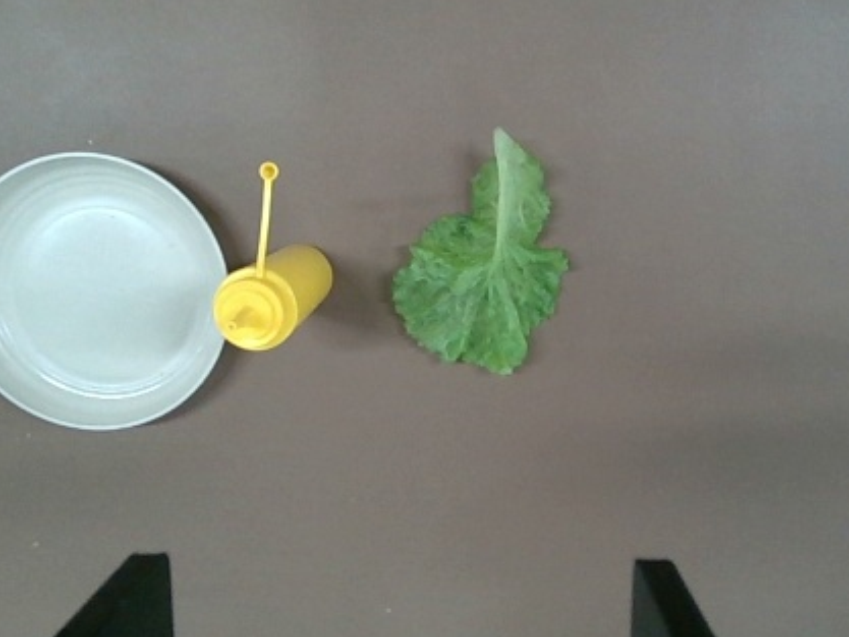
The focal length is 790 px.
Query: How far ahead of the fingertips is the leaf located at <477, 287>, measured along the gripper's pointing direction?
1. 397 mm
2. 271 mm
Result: 1
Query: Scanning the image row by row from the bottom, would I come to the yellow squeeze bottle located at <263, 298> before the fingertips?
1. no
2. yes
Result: 1
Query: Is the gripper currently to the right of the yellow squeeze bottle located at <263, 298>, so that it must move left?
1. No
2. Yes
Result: 2
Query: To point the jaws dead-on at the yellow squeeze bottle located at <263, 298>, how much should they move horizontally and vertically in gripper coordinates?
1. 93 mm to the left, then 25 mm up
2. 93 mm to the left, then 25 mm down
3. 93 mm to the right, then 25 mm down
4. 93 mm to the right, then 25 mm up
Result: 1
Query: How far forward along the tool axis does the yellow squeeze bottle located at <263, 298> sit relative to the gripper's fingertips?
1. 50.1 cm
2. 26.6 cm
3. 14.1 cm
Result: 2
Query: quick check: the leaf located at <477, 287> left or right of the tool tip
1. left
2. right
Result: 2
